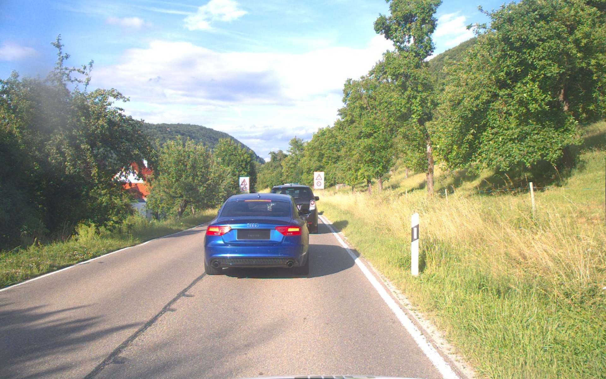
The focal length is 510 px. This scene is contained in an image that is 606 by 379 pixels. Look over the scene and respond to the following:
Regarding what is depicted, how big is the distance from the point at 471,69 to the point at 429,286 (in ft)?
49.0

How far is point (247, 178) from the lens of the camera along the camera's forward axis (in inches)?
2584

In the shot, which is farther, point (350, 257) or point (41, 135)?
point (41, 135)

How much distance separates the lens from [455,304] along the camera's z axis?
616 centimetres

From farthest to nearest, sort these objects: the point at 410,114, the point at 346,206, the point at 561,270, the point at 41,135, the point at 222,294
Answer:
the point at 346,206 > the point at 410,114 > the point at 41,135 > the point at 222,294 > the point at 561,270

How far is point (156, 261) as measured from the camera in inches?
431

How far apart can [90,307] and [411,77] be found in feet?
57.1

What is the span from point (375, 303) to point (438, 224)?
5118 mm

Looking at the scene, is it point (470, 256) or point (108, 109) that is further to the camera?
point (108, 109)

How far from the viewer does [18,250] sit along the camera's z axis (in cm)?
1280

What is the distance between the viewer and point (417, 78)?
2154 centimetres

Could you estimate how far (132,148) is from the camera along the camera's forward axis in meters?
23.2

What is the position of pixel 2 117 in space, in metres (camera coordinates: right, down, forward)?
(-10.37, -2.24, 17.30)

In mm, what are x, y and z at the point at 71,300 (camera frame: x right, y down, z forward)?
(-3251, 1490, 7019)

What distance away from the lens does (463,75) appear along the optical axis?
18294mm

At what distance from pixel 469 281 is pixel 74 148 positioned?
61.1ft

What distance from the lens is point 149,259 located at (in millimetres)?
11138

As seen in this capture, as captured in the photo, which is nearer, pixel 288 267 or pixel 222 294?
pixel 222 294

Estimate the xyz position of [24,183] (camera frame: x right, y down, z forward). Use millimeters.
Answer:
(-8479, -66, 15258)

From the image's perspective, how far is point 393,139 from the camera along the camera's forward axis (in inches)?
1383

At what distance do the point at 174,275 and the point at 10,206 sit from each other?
6.21m

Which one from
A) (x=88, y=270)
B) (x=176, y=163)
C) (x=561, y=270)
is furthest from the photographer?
(x=176, y=163)

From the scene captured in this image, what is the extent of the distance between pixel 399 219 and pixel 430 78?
8.79 meters
